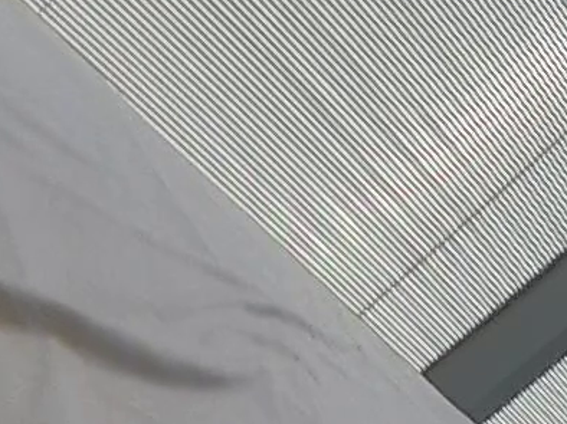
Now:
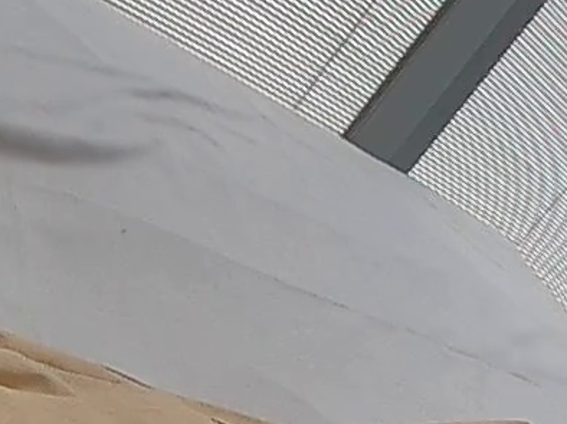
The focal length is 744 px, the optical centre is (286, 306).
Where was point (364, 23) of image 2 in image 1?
[470, 269]
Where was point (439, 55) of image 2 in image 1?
[537, 315]
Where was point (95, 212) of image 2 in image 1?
out of view
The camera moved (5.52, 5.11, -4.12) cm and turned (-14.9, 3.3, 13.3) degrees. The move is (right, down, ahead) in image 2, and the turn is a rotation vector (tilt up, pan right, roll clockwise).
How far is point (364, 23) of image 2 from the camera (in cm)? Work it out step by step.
In image 1: (470, 269)
Lens distortion: too large to triangulate
Depth by eye ≈ 140.1 cm
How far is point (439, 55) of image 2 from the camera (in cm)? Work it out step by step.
In image 1: (537, 315)
Lens distortion: too large to triangulate
Depth by eye ≈ 144.8 cm
